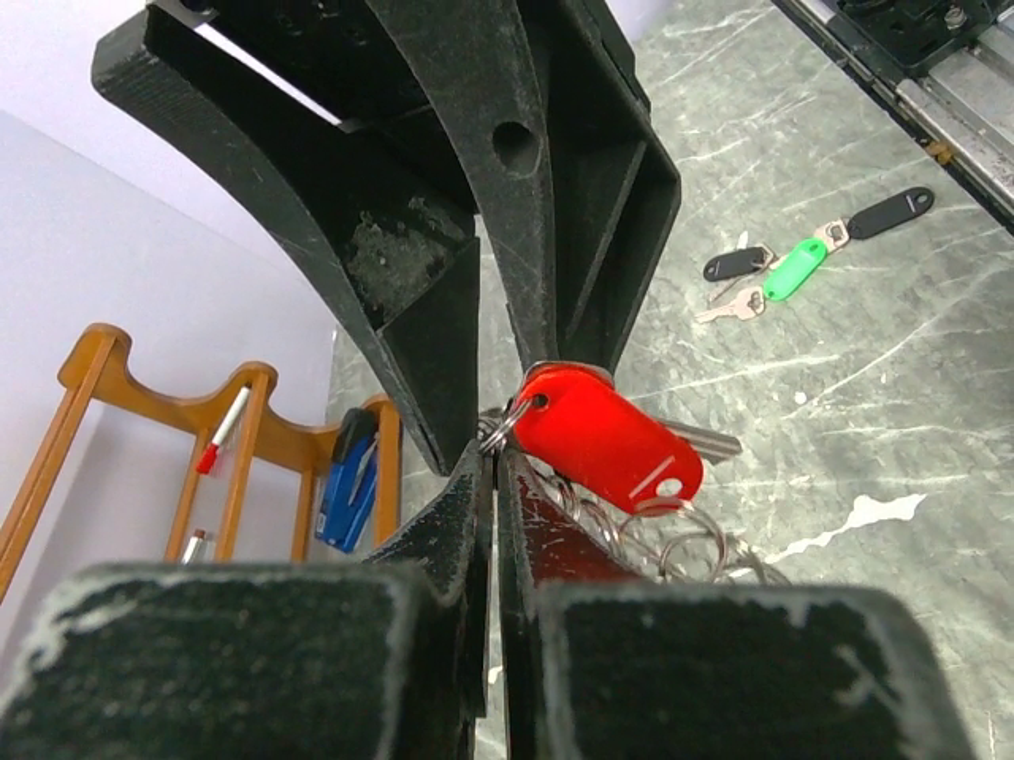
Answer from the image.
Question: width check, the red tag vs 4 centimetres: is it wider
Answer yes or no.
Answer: no

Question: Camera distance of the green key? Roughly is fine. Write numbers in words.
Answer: forty-one centimetres

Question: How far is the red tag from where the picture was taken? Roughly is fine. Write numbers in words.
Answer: thirteen centimetres

